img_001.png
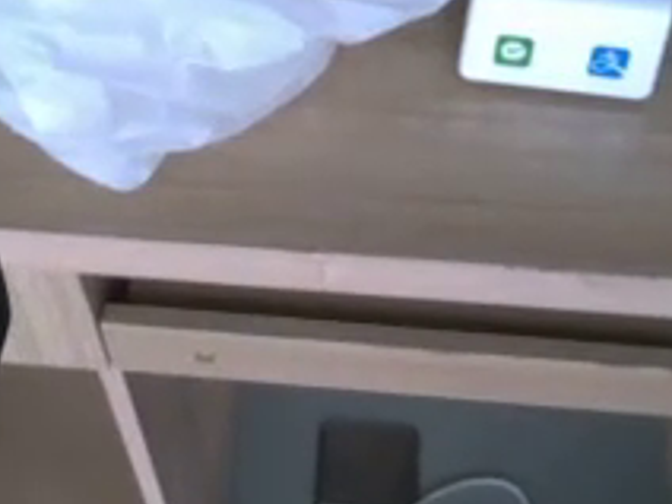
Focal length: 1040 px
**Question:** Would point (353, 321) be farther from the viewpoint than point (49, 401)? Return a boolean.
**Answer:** False

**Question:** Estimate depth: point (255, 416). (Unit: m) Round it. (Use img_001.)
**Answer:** 1.22m

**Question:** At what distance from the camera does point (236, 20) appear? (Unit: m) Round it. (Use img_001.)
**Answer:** 0.39m

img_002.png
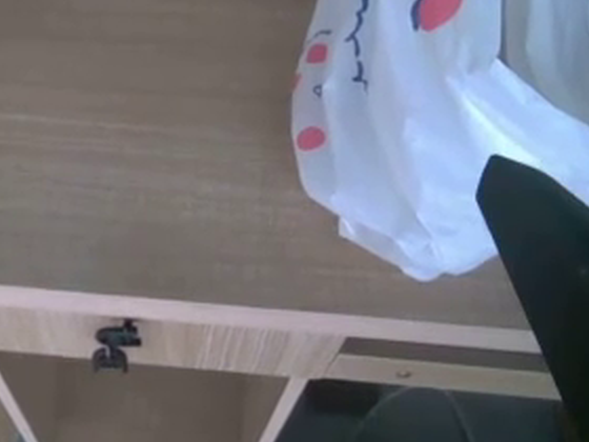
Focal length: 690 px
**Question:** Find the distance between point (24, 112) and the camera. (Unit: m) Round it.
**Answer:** 0.46m

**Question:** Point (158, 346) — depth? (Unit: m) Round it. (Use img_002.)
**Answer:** 0.48m

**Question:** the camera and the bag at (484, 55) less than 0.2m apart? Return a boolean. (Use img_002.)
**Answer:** False

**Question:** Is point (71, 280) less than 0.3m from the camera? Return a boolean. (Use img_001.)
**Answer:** False

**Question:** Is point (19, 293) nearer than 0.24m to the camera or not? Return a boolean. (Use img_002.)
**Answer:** False

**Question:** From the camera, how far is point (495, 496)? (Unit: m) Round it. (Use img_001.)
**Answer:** 1.16m

